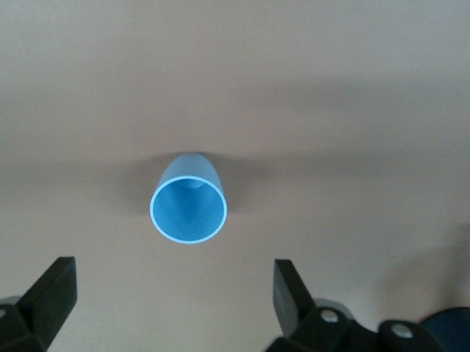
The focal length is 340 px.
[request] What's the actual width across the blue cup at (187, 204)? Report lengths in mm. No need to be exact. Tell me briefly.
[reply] The blue cup at (187, 204): about 79 mm.
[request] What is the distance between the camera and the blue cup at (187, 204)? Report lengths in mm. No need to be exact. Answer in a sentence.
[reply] The depth is 415 mm.
